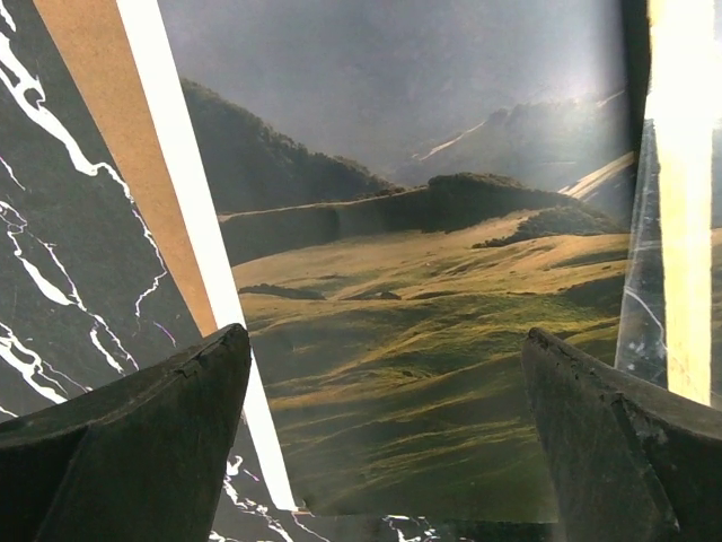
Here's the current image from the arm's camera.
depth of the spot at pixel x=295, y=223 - 7.4 in.
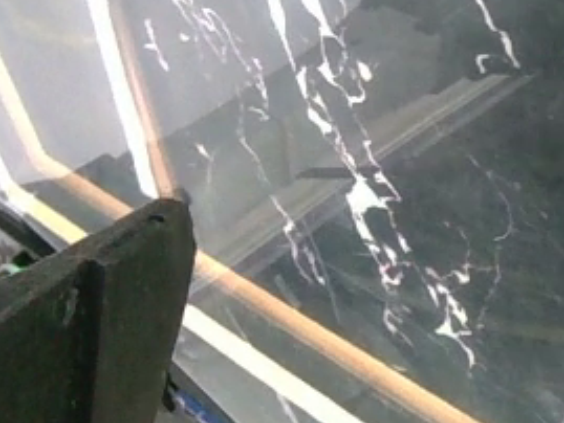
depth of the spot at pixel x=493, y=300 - 7.7 in.
